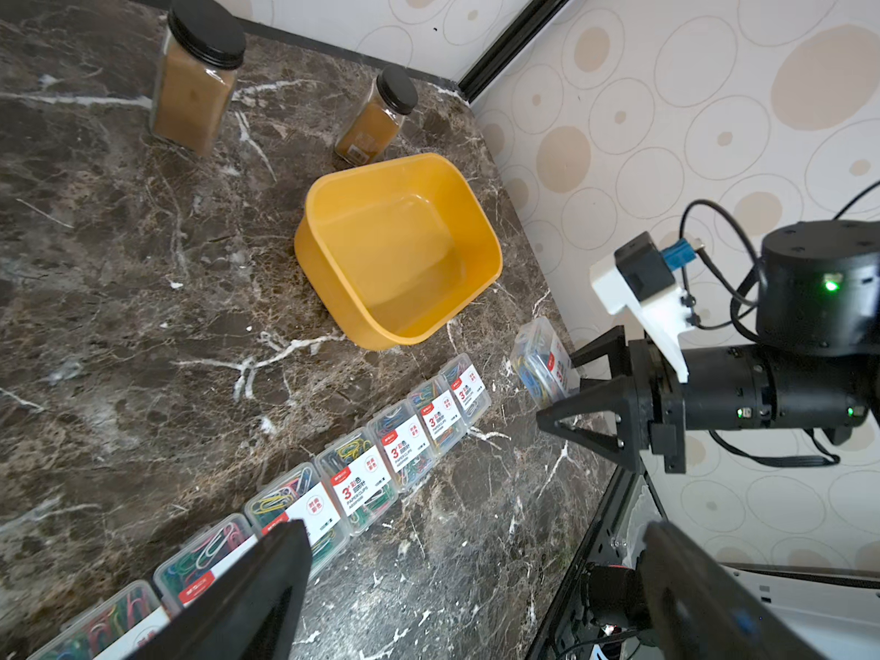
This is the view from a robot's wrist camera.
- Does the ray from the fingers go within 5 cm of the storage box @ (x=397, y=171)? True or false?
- false
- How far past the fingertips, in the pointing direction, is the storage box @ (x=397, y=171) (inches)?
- 15.0 in more.
